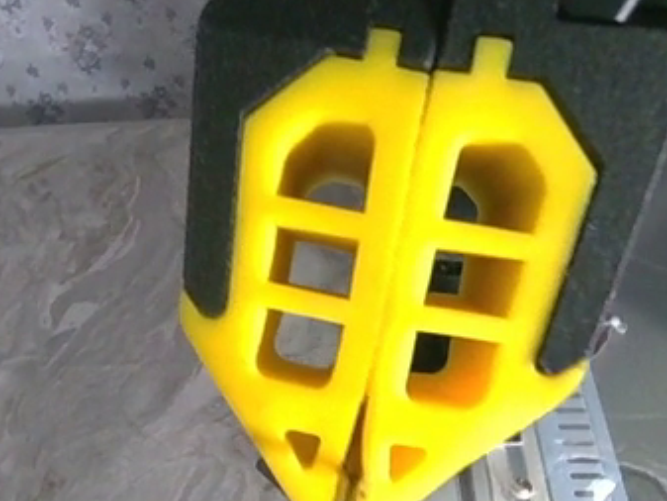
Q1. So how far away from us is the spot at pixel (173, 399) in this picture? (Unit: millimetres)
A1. about 470 mm

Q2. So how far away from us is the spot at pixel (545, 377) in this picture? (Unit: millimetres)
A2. about 98 mm

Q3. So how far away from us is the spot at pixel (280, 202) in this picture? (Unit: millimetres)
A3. about 92 mm

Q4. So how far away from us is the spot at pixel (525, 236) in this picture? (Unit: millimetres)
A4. about 92 mm

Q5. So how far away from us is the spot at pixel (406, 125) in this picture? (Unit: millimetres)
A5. about 89 mm

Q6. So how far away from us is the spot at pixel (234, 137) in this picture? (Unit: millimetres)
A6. about 90 mm

